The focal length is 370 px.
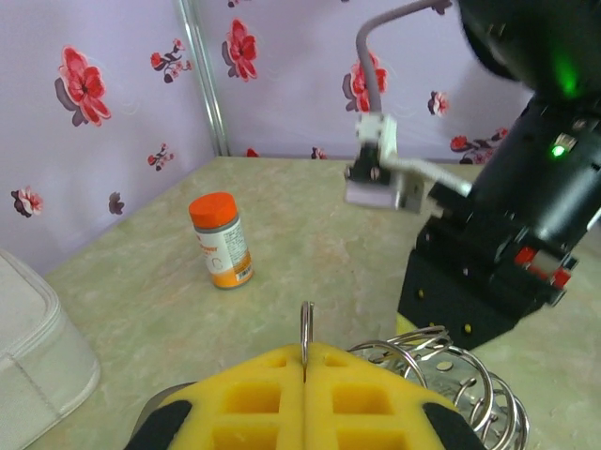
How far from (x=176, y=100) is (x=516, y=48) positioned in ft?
2.458

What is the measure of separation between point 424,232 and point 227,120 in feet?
2.513

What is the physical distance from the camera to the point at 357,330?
370mm

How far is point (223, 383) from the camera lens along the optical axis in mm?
71

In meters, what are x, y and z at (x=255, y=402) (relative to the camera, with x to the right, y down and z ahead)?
(-0.009, 0.035, 0.072)

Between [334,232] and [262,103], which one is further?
[262,103]

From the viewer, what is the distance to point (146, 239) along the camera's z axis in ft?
1.920

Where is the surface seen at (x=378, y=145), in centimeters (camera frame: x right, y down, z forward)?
(4.4, -4.5, 20.9)

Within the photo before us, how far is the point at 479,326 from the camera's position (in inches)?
6.87

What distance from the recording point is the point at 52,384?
0.313 metres

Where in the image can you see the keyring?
(487,398)

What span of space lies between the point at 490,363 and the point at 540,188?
0.214 m

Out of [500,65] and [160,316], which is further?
[160,316]

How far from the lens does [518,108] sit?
2.050ft

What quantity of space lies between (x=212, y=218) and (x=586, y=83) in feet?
1.092

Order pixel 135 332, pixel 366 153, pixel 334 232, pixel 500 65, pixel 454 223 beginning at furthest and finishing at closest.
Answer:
1. pixel 334 232
2. pixel 135 332
3. pixel 366 153
4. pixel 454 223
5. pixel 500 65

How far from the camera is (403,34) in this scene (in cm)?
63.9

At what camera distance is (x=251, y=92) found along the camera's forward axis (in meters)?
0.814
